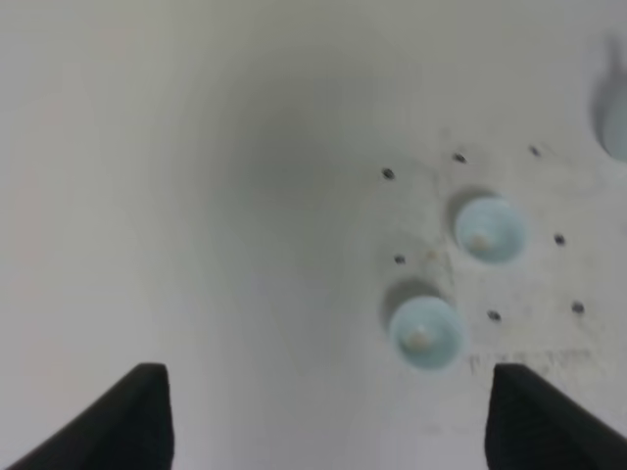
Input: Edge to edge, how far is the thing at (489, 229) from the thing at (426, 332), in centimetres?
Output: about 5 centimetres
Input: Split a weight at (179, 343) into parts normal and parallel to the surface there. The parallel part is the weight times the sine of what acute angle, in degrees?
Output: about 0 degrees
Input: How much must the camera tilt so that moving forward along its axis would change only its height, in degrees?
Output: about 15 degrees
